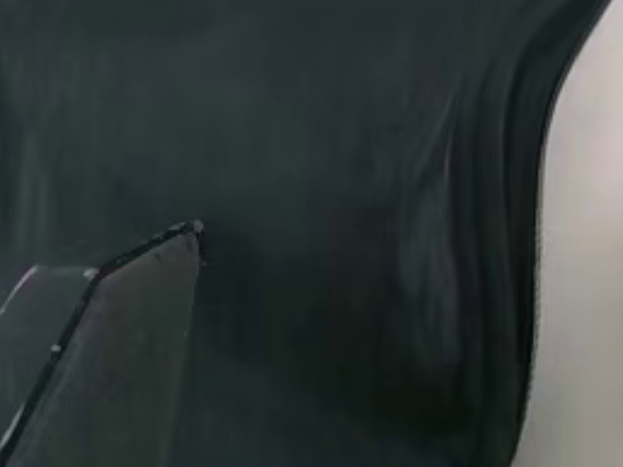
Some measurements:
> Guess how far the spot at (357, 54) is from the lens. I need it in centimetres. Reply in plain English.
In this image, the depth of the spot at (357, 54) is roughly 19.0 cm.
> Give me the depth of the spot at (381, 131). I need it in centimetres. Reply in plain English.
In camera coordinates, the spot at (381, 131) has a depth of 18.2 cm.
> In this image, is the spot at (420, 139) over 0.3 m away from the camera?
No.
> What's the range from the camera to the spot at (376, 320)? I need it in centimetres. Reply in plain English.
From where the picture was taken, the spot at (376, 320) is about 16.9 cm away.
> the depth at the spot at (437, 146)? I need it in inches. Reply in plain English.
The distance between the lens and the spot at (437, 146) is 6.9 in.
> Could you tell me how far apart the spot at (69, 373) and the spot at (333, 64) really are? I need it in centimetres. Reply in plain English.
The vector from the spot at (69, 373) to the spot at (333, 64) has a length of 12.9 cm.
